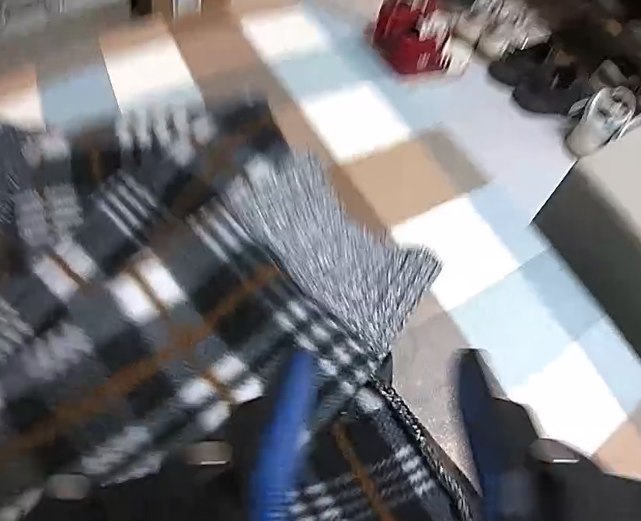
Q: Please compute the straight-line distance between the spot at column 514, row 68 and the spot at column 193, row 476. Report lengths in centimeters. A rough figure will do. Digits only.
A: 117
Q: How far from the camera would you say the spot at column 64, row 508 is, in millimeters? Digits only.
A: 64
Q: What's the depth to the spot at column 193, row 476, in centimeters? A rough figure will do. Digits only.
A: 7
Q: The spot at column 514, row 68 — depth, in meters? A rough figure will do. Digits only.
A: 1.01
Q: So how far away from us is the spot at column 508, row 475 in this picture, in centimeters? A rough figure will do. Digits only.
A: 7
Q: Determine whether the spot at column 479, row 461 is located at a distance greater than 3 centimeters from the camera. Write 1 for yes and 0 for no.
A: 1
